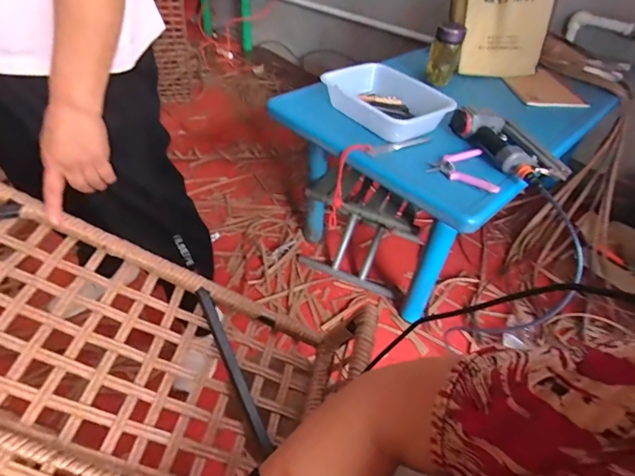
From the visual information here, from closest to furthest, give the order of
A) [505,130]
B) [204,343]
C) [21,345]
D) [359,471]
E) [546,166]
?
[359,471]
[21,345]
[204,343]
[546,166]
[505,130]

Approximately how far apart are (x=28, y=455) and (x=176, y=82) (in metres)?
2.011

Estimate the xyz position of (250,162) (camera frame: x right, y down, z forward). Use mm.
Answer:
(-297, -335, 1761)

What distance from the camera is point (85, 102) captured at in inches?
18.41

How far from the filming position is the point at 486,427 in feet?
0.793

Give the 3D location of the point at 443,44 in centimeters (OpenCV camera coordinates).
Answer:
(40.3, -62.4, 127.3)

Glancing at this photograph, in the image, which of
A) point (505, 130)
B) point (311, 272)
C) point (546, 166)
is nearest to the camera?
point (546, 166)

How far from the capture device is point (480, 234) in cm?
172.7

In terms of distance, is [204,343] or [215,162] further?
[215,162]

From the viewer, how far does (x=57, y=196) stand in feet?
1.612

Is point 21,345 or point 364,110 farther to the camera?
point 364,110

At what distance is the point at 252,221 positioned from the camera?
4.904 feet

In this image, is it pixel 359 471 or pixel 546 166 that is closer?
pixel 359 471

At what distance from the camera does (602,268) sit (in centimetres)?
157.6

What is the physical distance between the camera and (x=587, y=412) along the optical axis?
0.644 ft

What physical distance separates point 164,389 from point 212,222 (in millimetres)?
1045

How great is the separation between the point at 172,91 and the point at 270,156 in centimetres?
70.8

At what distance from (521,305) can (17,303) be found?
54.39 inches

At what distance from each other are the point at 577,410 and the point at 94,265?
0.525 meters

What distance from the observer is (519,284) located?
149.6cm

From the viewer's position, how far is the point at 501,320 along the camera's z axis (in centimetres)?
130.3

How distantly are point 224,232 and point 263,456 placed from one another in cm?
103.9

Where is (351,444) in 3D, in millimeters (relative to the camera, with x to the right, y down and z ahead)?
(28, 170, 326)
